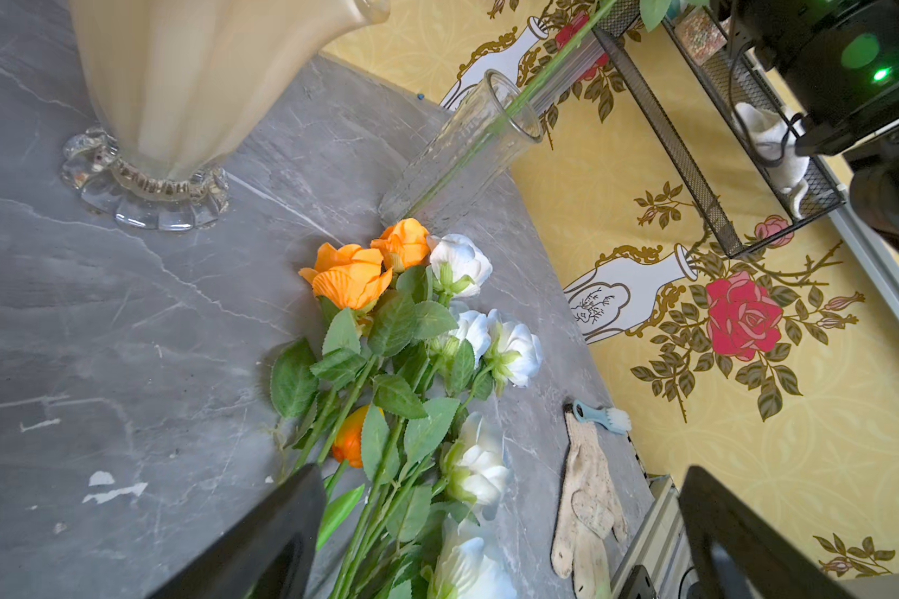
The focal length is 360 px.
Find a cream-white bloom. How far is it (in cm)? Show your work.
Position in the image: (463, 269)
Edges: (432, 268), (489, 262)
Span in the image = sqrt((489 - 432)^2 + (268 - 262)^2) = 57 px
Real span: about 6.3 cm
Depth = focal length * real span / span in the image = 360 * 6.3 / 57 = 39.8 cm
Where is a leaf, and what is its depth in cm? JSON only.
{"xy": [293, 382], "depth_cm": 27.5}
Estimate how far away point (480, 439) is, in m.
0.317
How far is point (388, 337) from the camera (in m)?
0.322
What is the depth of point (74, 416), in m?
0.197
